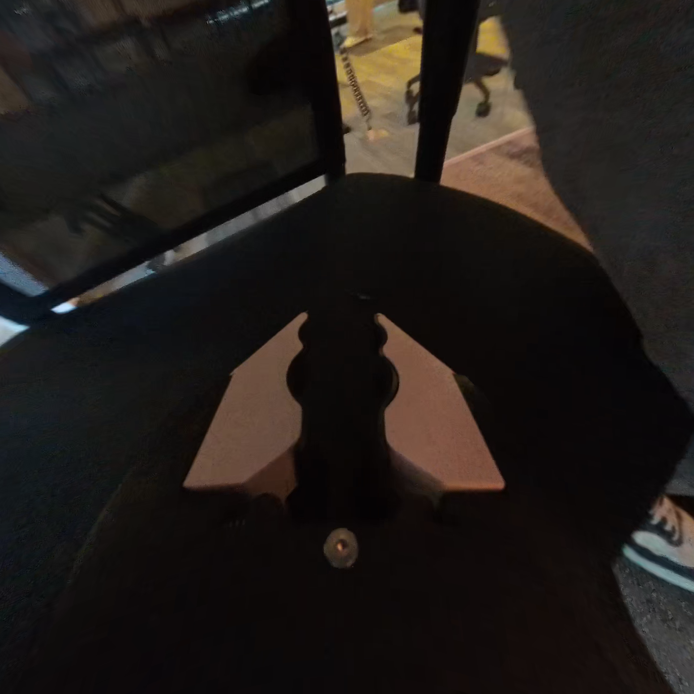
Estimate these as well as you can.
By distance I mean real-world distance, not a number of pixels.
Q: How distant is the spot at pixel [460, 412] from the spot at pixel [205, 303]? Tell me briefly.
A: Roughly 29.8 cm in a straight line.
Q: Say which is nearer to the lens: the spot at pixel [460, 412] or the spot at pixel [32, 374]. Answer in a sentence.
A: That would be the spot at pixel [460, 412].
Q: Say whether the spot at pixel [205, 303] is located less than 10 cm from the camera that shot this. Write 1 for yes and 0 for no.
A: 0
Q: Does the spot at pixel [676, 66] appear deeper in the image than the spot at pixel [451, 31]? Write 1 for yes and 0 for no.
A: 0
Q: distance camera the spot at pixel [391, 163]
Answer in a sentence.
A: Its depth is about 136.6 cm.
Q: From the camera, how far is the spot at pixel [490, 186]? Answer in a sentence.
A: It's 109.2 cm away.
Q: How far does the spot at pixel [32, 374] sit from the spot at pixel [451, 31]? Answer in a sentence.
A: It's about 49.2 cm.
